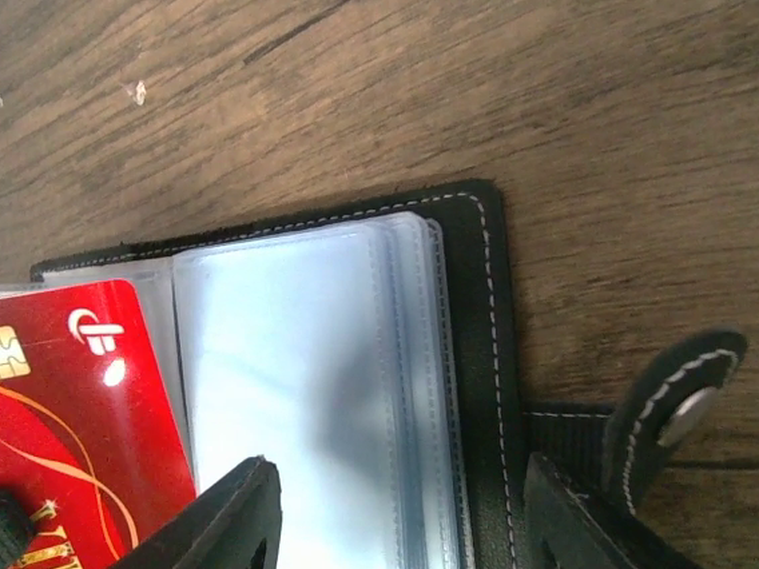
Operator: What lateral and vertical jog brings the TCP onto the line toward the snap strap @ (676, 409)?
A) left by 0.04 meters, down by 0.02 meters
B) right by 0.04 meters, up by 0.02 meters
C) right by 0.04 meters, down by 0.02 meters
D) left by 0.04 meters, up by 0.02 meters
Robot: B) right by 0.04 meters, up by 0.02 meters
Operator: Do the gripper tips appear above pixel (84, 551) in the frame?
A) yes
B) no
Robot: A) yes
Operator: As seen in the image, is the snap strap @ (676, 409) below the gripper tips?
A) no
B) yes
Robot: A) no
